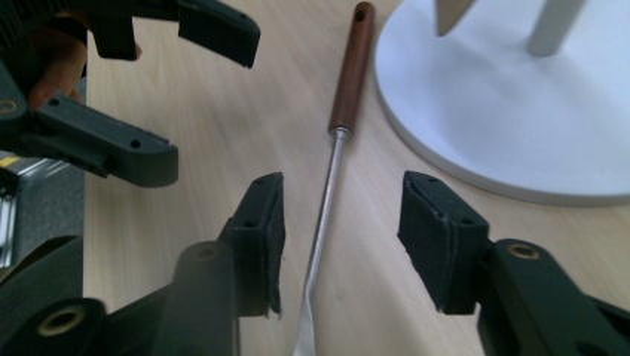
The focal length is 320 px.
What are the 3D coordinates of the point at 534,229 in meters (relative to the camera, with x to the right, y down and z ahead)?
(0.112, 0.026, 0.163)

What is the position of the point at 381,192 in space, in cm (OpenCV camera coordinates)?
(3.9, 0.9, 19.2)

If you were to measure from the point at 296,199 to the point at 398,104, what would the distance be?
89 mm

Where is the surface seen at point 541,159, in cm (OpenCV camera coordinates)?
(11.9, -0.9, 16.9)

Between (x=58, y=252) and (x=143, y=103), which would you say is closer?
(x=143, y=103)

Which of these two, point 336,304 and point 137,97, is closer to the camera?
point 336,304

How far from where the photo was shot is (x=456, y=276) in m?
0.076

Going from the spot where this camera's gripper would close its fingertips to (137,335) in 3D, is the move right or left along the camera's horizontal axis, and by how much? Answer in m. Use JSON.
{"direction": "left", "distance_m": 0.042}

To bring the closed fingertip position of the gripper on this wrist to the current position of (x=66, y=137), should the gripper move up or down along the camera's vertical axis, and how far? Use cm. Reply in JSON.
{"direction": "up", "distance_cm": 2.0}

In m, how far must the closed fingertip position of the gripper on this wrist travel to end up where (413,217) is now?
0.028

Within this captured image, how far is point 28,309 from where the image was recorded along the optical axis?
269 mm

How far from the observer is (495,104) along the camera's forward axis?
0.191m

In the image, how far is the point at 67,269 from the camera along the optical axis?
28.6 cm

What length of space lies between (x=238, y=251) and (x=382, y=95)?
168 mm

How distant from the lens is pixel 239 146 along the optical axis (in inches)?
9.17

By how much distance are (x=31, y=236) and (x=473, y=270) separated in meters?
1.377

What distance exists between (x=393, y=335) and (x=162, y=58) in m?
0.306

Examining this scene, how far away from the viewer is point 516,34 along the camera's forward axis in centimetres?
21.1

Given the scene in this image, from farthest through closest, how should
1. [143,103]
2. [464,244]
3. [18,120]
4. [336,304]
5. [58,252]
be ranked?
[58,252]
[143,103]
[336,304]
[18,120]
[464,244]

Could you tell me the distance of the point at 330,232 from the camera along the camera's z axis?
187 mm

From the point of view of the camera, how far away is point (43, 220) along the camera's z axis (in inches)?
41.98

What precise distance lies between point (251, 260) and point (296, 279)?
11.1 centimetres

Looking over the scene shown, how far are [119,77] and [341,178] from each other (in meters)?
0.250

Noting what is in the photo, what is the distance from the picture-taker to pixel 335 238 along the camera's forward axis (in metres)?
0.185

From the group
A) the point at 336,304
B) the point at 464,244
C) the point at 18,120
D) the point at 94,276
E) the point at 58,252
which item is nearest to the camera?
the point at 464,244

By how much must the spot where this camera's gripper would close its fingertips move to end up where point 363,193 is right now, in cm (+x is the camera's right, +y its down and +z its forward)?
(2.0, 0.3, 8.1)

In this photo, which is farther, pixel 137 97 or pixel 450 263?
pixel 137 97
